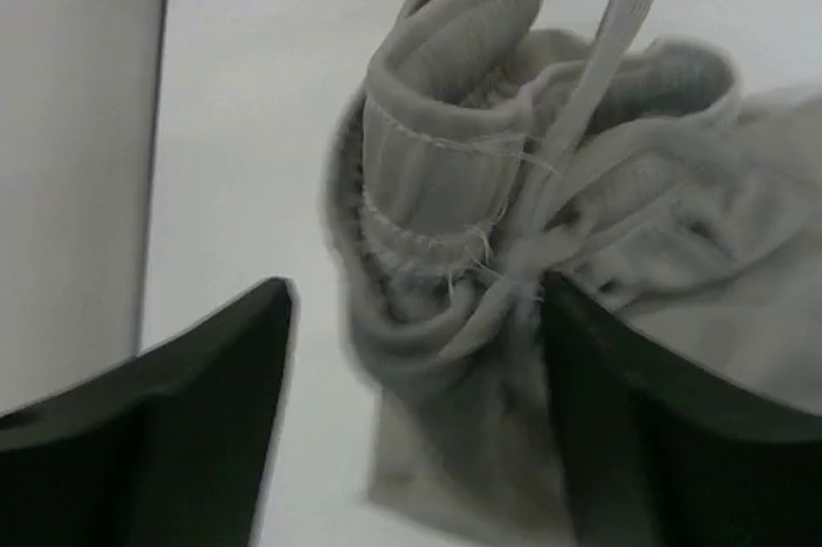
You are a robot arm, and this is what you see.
fingertip distance (the bunched waistband seen at (436, 112)): 1.6 in.
finger-to-trousers seen at (779, 232) gap: 7.7 in.
